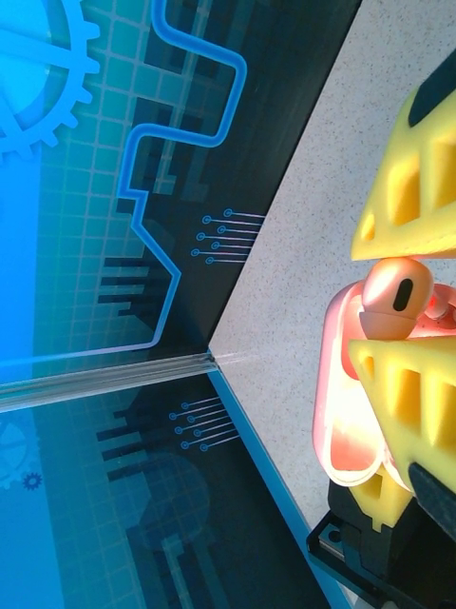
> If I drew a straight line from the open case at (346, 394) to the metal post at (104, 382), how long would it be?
Approximately 0.813 meters
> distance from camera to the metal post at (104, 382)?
Approximately 0.836 meters
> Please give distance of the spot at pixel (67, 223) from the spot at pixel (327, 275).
Approximately 0.420 meters
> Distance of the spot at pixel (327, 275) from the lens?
Approximately 0.615 meters
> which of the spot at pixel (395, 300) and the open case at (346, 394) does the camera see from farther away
The open case at (346, 394)
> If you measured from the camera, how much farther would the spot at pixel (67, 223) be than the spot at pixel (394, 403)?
Approximately 0.501 meters
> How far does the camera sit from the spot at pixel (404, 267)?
Approximately 0.081 meters
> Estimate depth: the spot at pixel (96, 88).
Approximately 0.464 meters
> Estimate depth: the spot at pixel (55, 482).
Approximately 0.669 meters
